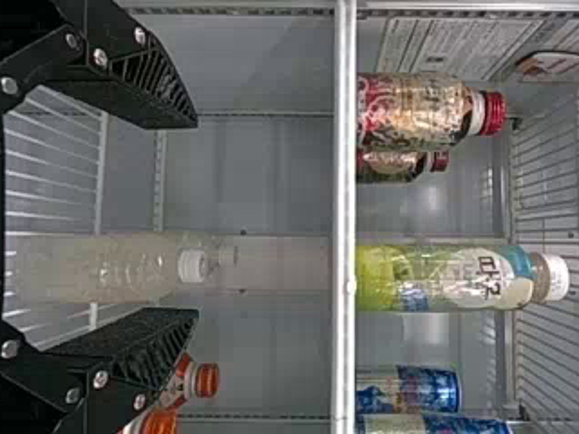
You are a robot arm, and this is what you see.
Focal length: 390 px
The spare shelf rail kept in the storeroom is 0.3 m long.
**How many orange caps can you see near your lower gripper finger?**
There are two orange caps.

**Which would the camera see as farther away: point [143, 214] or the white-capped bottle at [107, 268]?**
My answer is point [143, 214].

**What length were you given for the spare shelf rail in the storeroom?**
0.3 m

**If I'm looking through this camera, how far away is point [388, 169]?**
Approximately 45.8 centimeters.

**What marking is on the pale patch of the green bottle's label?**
Dark written characters

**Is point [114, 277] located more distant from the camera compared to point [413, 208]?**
No

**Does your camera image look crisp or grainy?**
Somewhat grainy and soft

